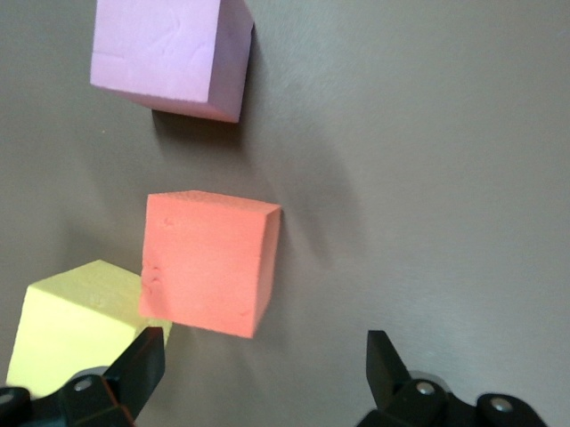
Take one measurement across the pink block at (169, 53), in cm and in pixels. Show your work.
Real size ≈ 8.0 cm
Opposite edges: (93, 46), (247, 62)
Apparent size = √((247 − 93)² + (62 − 46)²) = 155 px
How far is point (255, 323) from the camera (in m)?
0.173
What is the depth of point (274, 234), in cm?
20.0
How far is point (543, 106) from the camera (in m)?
0.196
